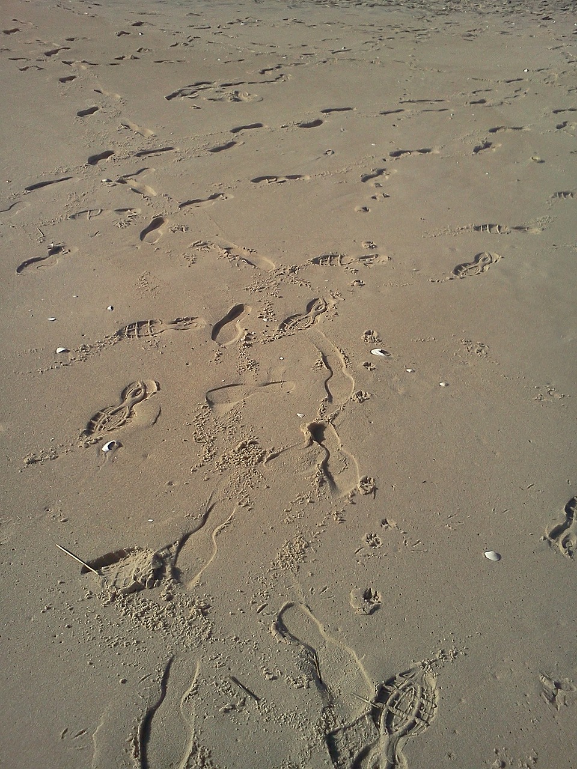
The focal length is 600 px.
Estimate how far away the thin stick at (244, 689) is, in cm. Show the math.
Endpoints: (230, 676), (259, 701)
Actual size ≈ 14.1 cm
Size in pixels = √((259 - 230)² + (701 - 676)²) = 38 px
Distance from the camera = focal length · actual size / size in pixels = 600 · 14.1 / 38 = 222.6 cm
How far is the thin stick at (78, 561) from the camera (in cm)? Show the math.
Endpoints: (56, 543), (99, 575)
Actual size ≈ 22.6 cm
Size in pixels = √((99 - 56)² + (575 - 543)²) = 54 px
Distance from the camera = focal length · actual size / size in pixels = 600 · 22.6 / 54 = 251.1 cm
